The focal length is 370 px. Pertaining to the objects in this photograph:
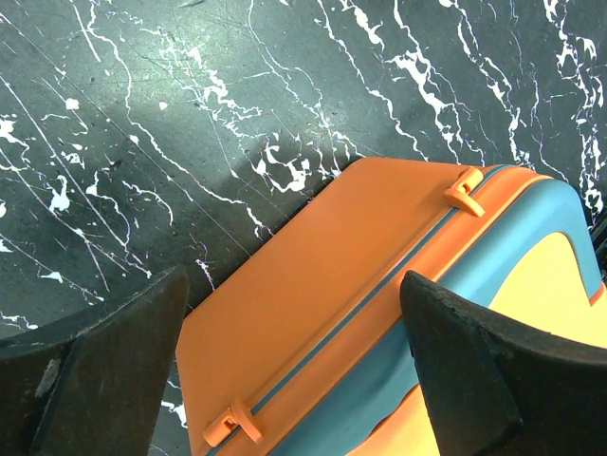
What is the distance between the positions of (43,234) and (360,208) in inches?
7.43

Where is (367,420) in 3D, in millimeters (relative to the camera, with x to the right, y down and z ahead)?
(27, 72, 139)

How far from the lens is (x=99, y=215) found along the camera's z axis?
0.743ft

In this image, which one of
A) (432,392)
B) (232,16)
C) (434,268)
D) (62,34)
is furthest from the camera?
(232,16)

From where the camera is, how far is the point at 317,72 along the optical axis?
0.259m

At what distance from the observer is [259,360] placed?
178 millimetres

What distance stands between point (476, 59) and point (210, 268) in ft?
0.912

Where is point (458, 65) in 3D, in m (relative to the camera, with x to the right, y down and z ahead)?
(0.134, -0.137, 0.305)

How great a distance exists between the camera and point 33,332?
0.281ft

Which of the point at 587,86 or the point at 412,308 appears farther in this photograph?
the point at 587,86

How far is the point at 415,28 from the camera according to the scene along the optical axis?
0.923 feet

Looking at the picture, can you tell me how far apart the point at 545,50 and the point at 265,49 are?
0.275 meters

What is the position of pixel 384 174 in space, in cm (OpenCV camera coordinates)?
(5.6, -3.5, 23.6)

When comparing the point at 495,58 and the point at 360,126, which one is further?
the point at 495,58

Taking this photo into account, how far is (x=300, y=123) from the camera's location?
26.4 centimetres

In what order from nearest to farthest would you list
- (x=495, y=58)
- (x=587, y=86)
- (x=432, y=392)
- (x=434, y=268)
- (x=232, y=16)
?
(x=432, y=392), (x=434, y=268), (x=232, y=16), (x=495, y=58), (x=587, y=86)

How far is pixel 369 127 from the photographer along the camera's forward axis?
286 mm

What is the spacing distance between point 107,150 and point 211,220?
7.7cm

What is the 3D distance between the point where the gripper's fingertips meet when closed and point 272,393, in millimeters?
52

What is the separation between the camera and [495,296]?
0.493 ft

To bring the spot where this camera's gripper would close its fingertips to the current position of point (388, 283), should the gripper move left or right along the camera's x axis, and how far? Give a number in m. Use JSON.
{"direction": "right", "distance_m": 0.042}

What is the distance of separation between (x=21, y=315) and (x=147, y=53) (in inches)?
6.87

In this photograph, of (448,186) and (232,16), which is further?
(232,16)

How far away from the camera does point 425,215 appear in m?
0.182

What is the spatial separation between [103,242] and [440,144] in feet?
0.891

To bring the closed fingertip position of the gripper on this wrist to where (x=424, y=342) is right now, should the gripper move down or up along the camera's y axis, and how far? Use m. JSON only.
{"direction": "down", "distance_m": 0.018}

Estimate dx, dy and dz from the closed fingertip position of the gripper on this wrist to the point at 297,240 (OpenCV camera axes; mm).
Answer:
(2, -12, 92)
